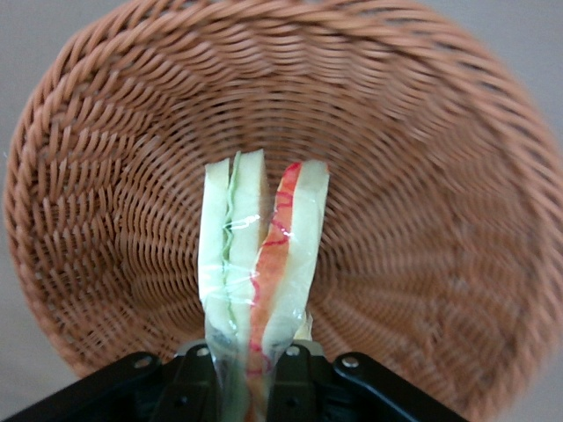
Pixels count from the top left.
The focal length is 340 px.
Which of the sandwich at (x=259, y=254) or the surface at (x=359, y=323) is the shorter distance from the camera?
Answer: the sandwich at (x=259, y=254)
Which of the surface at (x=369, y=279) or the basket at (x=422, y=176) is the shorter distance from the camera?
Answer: the basket at (x=422, y=176)
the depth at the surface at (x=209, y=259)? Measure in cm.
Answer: roughly 12.4 centimeters
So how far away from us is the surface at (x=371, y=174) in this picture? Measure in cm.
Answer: roughly 19.4 centimeters
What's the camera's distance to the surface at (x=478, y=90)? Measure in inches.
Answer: roughly 5.1 inches
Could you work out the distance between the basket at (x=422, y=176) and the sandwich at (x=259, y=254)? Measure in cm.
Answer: roughly 11.2 centimeters
